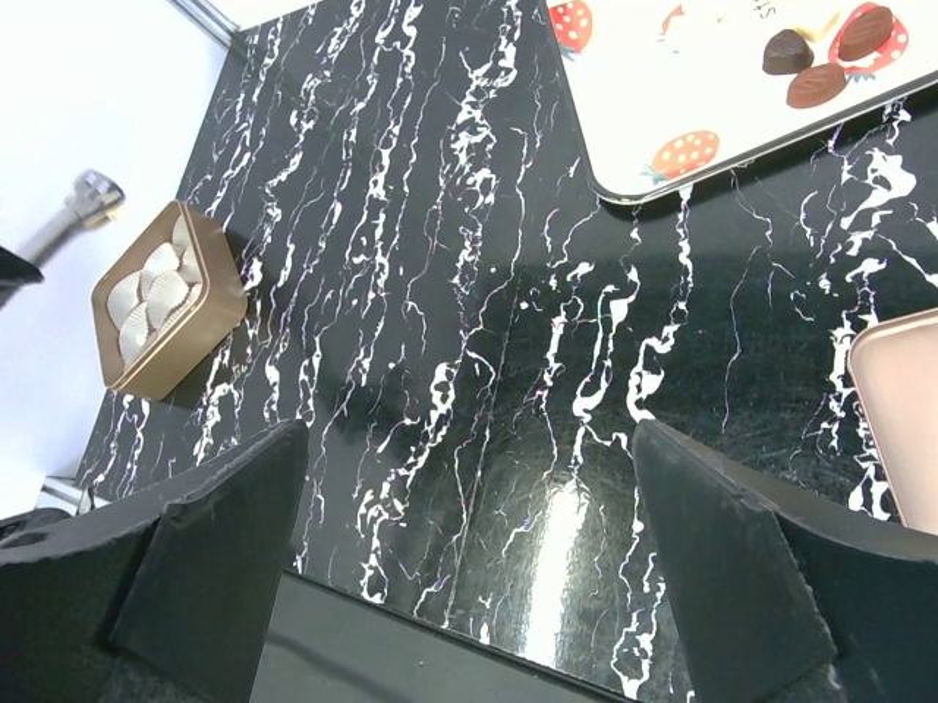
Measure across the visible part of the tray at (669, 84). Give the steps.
Actual span ≈ 22.8 cm
Edge pixels: (573, 101), (888, 101)
Span in the image = 888 - 573 = 315 px
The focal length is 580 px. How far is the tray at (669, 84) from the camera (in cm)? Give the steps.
Distance = focal length * actual span / span in the image = 580 * 22.8 / 315 = 42.0 cm
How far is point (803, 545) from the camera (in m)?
0.073
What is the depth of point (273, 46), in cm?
81.2
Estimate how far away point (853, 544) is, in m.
0.068
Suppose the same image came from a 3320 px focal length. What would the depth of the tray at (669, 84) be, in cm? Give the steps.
Distance = focal length * actual span / span in the image = 3320 * 22.8 / 315 = 240.3 cm
